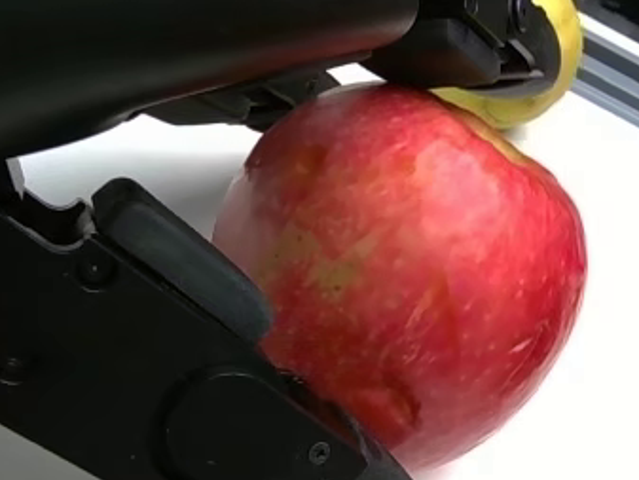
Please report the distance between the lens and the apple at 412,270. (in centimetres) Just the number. 11.8
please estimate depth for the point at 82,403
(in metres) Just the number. 0.094
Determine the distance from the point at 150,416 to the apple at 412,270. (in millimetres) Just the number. 45
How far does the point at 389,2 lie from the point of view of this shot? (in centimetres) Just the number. 8.8
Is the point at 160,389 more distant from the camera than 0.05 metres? yep
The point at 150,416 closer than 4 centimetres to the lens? nope
